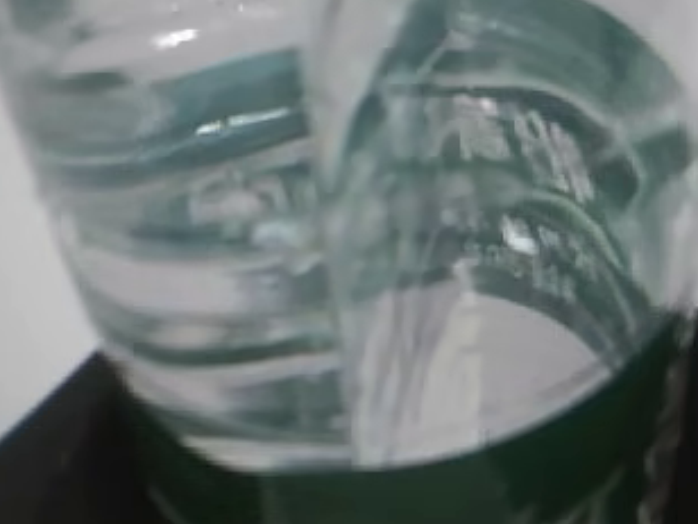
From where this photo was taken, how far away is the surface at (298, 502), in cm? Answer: 7.9 centimeters
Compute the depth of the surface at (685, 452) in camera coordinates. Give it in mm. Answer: 99 millimeters
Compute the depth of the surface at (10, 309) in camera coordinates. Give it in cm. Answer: 28.5 centimeters
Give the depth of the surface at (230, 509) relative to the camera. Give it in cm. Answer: 8.4 centimeters
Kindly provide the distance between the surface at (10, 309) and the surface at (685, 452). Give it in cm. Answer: 21.7 centimeters
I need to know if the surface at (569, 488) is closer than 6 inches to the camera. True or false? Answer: True
